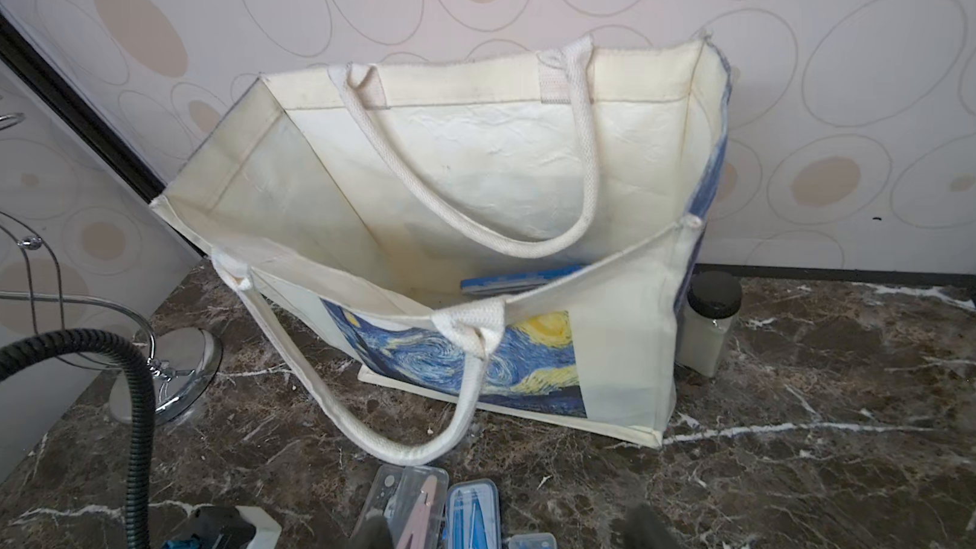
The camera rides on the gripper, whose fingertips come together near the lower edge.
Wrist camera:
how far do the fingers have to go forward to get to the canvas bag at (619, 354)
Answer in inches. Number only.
6.5
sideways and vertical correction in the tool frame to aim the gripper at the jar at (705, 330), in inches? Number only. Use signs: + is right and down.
[7.0, 4.0]
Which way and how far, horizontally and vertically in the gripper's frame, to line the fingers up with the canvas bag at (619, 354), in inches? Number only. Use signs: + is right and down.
[2.9, 2.5]
